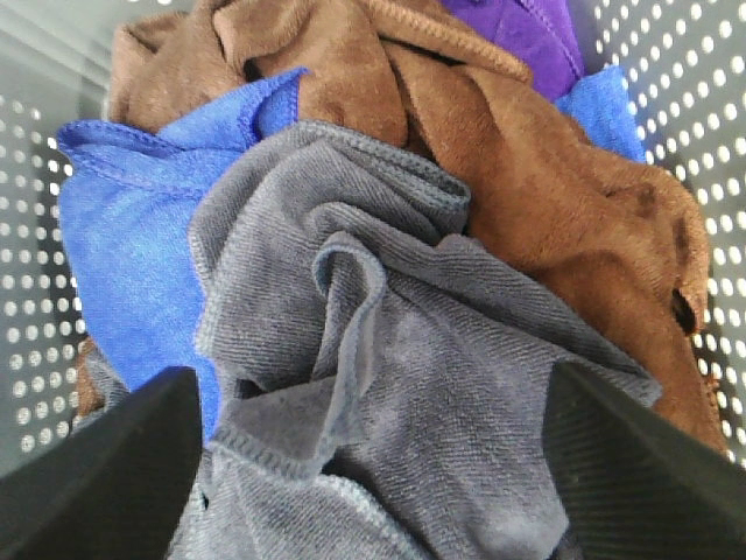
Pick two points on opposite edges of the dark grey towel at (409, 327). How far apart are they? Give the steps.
Real span: about 9.1 cm
Edges: (301, 488), (470, 239)
Apparent span = sqrt((470 - 301)^2 + (488 - 239)^2) = 301 px
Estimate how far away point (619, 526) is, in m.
0.091
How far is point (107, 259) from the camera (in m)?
0.219
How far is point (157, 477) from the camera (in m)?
0.098
